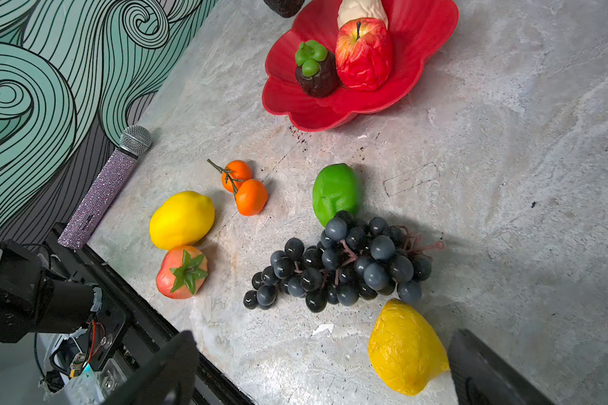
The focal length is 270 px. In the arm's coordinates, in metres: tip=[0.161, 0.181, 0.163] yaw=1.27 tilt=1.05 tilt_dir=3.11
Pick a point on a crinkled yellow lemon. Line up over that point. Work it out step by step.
Crinkled yellow lemon: at (405, 347)
Going straight down, the gripper lands at: (386, 350)
Offset right in the image ~ 0.012 m
Offset up in the image ~ 0.001 m
Image right, in the arm's axes = (cos(yaw), sin(yaw)) = (cos(1.27), sin(1.27)) = (0.296, 0.955)
Image up, in the arm's axes = (-sin(yaw), cos(yaw)) = (-0.955, 0.296)
Move = offset right * image right + offset up * image up = 0.012 * (0.296, 0.955) + 0.001 * (-0.955, 0.296) = (0.003, 0.012) m
Goal = tip + move = (0.161, 0.181) + (0.003, 0.012) = (0.164, 0.193) m
Length of the move = sqrt(0.003**2 + 0.012**2) = 0.012 m
Lined up already (within 0.02 m)? 0.012 < 0.02, so yes
